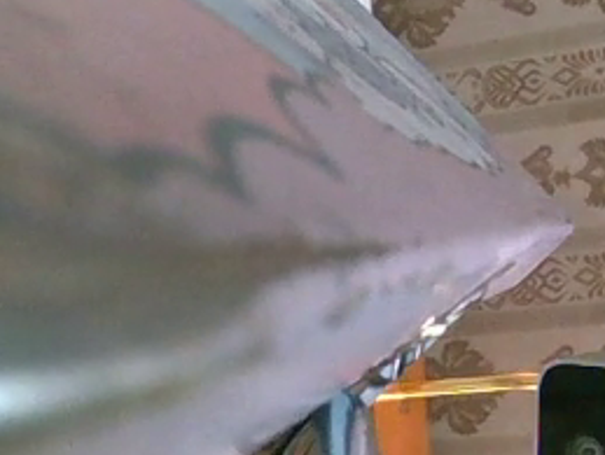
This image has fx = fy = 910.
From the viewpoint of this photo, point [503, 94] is 64.9 centimetres away.
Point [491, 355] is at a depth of 64.2 centimetres.
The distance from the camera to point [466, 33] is 66.0 centimetres.
